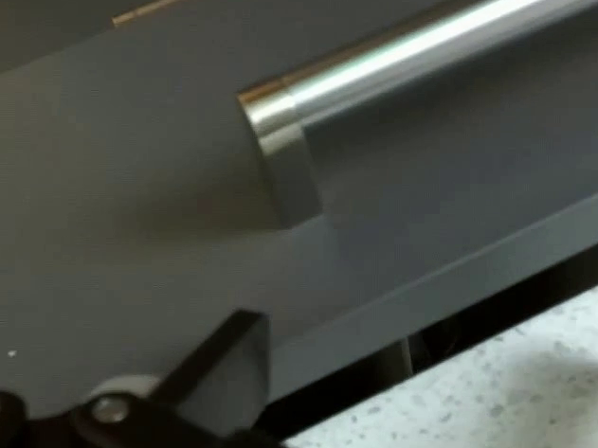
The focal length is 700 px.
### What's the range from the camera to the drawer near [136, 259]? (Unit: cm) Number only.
18.9

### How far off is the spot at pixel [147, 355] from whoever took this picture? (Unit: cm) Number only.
17.0

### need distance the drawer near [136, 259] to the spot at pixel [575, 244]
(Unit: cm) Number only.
11.6

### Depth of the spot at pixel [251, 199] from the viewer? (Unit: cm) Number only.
19.4

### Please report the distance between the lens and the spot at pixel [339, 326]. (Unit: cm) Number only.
16.7

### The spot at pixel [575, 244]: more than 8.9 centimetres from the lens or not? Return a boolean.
true

